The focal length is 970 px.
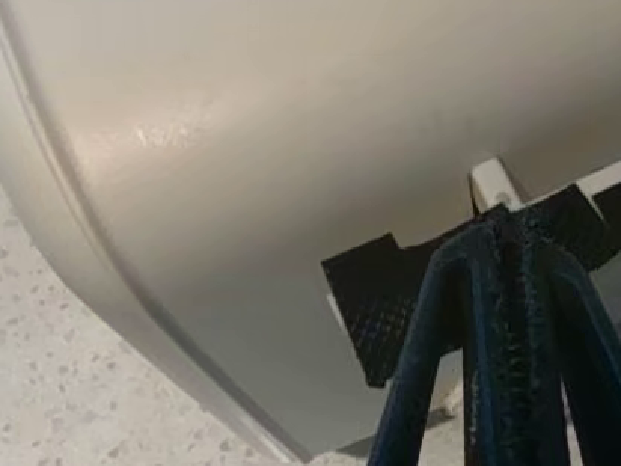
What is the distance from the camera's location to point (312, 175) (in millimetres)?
130

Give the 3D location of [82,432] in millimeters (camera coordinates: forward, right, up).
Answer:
(290, -66, -59)

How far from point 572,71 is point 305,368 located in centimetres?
7.1

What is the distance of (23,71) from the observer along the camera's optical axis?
13.4cm

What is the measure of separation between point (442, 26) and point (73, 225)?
55mm

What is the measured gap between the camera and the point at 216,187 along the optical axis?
129 mm

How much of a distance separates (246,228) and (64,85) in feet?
0.098

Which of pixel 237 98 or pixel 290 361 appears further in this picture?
pixel 290 361

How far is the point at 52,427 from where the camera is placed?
292 millimetres

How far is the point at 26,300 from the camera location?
12.09 inches

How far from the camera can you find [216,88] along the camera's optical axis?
12.8 centimetres

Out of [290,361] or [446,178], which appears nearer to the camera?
[446,178]

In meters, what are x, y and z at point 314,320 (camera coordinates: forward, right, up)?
(0.156, 0.001, -0.014)

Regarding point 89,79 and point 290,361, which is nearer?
point 89,79

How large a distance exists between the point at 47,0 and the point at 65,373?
181 mm

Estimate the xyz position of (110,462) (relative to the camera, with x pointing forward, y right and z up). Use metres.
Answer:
(0.285, -0.057, -0.067)

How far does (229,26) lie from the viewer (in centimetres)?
12.9

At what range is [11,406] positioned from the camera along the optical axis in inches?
11.68

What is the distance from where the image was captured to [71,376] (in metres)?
0.296

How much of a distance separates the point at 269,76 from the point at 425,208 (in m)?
0.029

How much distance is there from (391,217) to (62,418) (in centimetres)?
18.5
